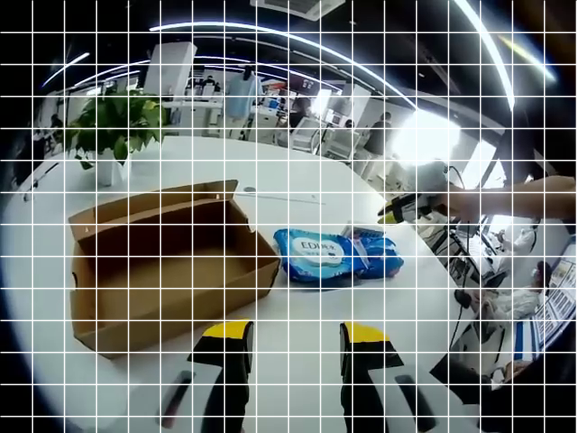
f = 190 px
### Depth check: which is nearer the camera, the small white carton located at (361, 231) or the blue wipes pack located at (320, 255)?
the blue wipes pack

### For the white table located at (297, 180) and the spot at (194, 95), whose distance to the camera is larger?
the spot at (194, 95)

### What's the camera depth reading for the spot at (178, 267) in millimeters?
274 mm

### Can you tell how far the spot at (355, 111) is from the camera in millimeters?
4555 mm

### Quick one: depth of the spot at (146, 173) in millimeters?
447 mm

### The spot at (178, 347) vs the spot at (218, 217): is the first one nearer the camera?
yes

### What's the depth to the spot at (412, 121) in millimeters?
3700 mm

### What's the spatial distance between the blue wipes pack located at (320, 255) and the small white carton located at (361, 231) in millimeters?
152 mm

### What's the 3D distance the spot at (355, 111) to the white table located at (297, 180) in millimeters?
5453 mm

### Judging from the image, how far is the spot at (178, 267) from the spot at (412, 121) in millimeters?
5655 mm

